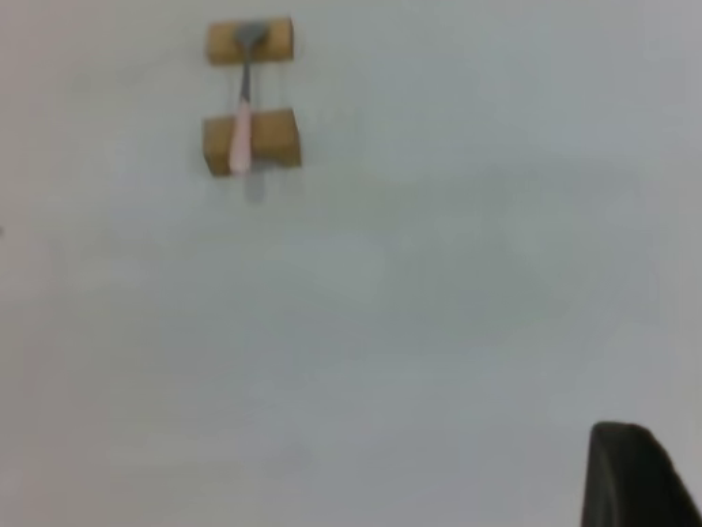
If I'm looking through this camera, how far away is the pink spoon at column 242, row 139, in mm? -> 521 mm
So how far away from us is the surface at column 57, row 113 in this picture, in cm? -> 58.7 cm
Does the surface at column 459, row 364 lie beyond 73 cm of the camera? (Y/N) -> N
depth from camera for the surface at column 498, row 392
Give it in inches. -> 18.8 in
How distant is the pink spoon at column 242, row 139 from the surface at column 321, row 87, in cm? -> 9.3 cm
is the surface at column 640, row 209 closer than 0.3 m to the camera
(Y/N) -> N
